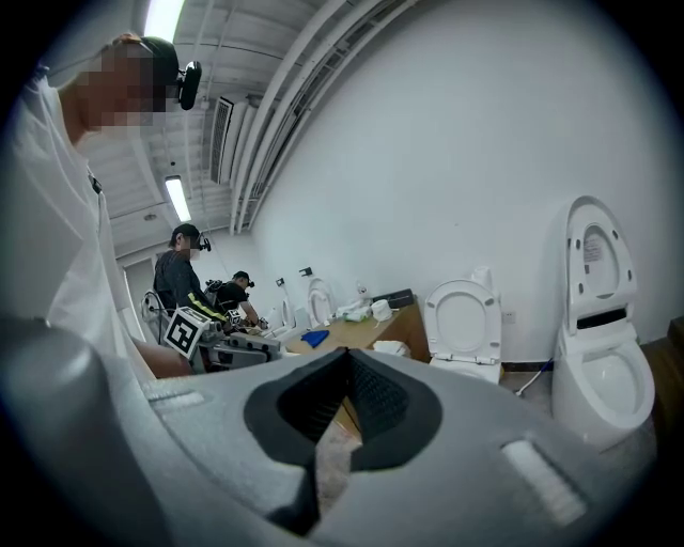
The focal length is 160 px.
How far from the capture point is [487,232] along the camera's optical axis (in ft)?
2.231

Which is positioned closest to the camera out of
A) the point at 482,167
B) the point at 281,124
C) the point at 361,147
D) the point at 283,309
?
the point at 482,167

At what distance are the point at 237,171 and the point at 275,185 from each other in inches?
22.12

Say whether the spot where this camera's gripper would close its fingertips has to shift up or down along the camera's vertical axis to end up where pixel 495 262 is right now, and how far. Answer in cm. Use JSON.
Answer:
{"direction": "up", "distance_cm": 9.1}

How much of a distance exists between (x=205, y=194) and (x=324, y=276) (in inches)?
101.12

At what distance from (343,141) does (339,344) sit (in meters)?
1.487

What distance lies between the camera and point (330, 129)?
3.823ft

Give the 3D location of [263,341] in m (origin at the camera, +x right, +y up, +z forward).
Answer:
(-0.160, -0.140, 0.279)

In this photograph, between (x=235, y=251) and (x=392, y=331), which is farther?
(x=235, y=251)

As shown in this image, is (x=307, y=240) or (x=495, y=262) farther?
(x=307, y=240)

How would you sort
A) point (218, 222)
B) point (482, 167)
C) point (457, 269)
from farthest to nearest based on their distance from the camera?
point (218, 222)
point (457, 269)
point (482, 167)

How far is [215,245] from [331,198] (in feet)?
10.912

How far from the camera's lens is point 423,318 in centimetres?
111.1

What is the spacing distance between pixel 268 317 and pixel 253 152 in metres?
2.766

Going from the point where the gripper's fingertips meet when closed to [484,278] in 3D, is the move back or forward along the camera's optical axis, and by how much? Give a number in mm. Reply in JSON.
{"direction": "forward", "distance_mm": 462}

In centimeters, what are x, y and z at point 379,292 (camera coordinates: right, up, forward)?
(28.3, -18.8, 131.1)

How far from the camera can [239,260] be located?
3.319 meters

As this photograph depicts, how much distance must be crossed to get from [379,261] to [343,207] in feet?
1.823

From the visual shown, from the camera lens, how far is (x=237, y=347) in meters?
0.252

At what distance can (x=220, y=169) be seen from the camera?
1.516 meters

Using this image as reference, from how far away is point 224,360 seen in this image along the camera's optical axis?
0.222 meters

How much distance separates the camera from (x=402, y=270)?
1118 millimetres

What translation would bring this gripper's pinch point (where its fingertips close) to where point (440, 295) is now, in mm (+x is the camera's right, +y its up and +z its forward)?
(451, -68, 581)

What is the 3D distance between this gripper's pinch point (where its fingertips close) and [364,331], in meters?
0.834

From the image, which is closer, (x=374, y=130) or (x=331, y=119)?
(x=374, y=130)

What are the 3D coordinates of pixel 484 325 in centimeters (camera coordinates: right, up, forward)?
(60.2, -24.3, 55.4)

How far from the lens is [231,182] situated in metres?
1.836
